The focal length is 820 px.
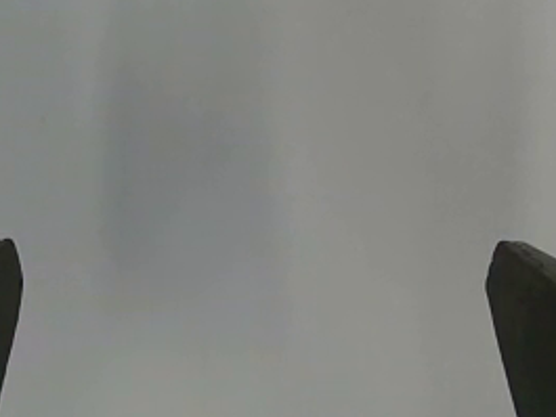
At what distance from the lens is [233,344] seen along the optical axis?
0.31m

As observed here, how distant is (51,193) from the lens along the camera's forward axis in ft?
0.99

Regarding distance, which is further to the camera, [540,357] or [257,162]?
[257,162]

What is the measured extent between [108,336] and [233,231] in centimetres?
6.1

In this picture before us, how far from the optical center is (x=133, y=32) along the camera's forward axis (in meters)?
0.30

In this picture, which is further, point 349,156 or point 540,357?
point 349,156

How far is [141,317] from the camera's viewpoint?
1.002 feet

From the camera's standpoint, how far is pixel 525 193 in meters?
0.31

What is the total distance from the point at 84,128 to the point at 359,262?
113 millimetres

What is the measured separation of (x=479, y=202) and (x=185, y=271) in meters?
0.11

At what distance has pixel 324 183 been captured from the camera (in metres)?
0.31

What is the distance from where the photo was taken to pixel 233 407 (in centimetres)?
30.9

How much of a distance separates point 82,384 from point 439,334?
0.439ft

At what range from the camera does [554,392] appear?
0.402 feet

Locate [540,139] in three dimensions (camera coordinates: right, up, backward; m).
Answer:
(0.098, 0.026, -0.308)

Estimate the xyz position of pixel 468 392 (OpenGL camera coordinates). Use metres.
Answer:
(0.071, -0.069, -0.313)

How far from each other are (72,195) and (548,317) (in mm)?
213

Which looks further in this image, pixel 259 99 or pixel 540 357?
pixel 259 99

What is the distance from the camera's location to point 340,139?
305 millimetres

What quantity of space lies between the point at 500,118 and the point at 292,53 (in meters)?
0.08

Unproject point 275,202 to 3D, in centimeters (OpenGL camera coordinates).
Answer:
(-0.1, 0.3, -30.5)
